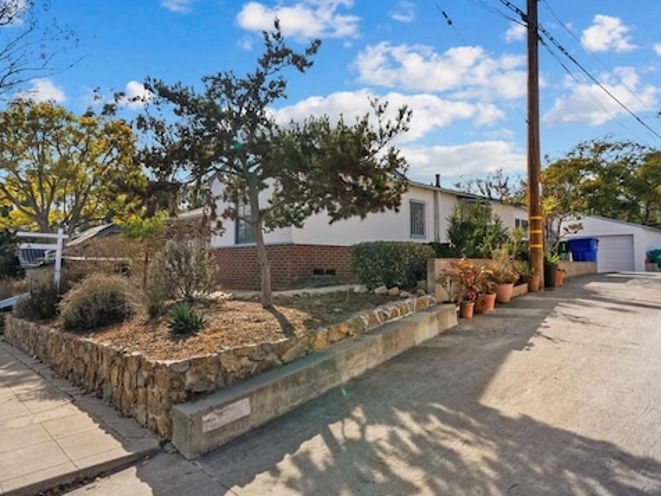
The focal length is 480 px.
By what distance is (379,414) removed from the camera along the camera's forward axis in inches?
175

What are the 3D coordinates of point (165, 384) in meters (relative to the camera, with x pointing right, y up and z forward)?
(-1.50, -1.24, 4.27)

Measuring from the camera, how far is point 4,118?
1491 centimetres

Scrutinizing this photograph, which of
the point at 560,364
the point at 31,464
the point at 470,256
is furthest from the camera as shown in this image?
the point at 470,256

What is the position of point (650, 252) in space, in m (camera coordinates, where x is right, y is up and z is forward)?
(15.35, -0.21, 23.63)

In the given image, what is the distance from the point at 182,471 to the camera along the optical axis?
3687 mm

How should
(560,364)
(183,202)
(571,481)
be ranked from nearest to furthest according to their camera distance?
(571,481) → (560,364) → (183,202)

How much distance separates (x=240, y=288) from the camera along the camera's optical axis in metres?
12.5

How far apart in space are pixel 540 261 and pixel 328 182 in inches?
298

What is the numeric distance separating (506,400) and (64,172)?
1669 cm

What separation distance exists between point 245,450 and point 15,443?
214cm

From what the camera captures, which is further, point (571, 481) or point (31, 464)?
point (31, 464)

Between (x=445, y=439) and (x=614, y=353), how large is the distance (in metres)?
3.19

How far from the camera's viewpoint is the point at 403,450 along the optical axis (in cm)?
370

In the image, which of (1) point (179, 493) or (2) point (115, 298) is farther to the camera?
(2) point (115, 298)

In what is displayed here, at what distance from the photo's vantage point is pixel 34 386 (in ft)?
20.4

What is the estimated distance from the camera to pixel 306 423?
4394 millimetres

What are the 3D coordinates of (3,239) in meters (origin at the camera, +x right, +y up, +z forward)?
(-18.40, 0.47, 26.13)

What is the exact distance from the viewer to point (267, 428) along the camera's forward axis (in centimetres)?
433

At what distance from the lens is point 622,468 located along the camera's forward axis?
3.23 meters

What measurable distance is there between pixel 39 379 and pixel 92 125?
12756 millimetres

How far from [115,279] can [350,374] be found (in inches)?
167

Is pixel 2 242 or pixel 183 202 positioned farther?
pixel 2 242
